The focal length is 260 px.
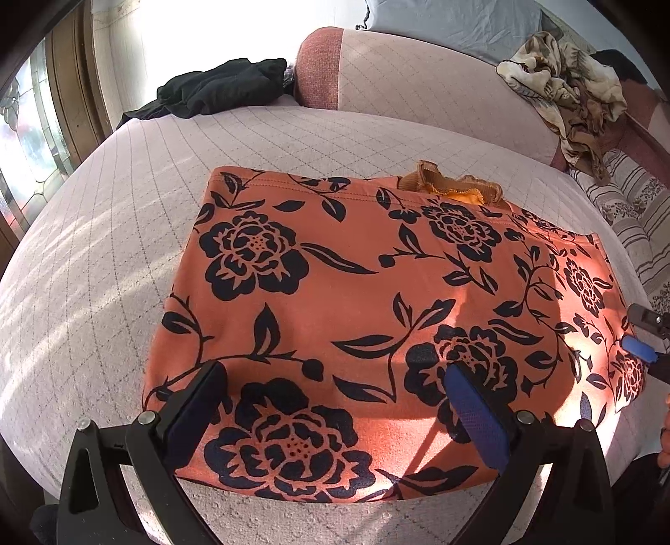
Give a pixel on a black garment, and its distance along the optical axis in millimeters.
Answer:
(217,88), 354 millimeters

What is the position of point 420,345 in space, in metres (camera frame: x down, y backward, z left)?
(0.033, -0.136, -0.048)

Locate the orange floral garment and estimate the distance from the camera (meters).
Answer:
[377,318], 0.145 meters

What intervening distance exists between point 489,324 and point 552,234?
0.677 feet

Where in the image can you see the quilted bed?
[104, 260]

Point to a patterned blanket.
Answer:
[573,92]

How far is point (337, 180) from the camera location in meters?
0.233

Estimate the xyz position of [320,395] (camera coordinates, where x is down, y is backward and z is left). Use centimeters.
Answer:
(5.3, -11.7, 0.7)

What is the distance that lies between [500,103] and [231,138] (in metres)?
0.618

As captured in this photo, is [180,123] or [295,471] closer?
[295,471]

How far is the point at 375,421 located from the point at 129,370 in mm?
158

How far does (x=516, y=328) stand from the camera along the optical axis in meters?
0.144

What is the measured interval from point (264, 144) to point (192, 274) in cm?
25.6

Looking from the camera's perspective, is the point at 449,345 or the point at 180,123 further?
the point at 180,123

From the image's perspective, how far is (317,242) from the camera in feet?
0.578

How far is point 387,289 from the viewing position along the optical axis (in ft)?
0.519

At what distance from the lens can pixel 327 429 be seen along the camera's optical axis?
10.7 cm

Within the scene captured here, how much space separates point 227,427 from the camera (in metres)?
0.101

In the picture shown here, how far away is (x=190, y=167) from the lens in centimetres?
27.5

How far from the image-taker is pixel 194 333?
12.6cm

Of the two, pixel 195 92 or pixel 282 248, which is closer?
pixel 282 248
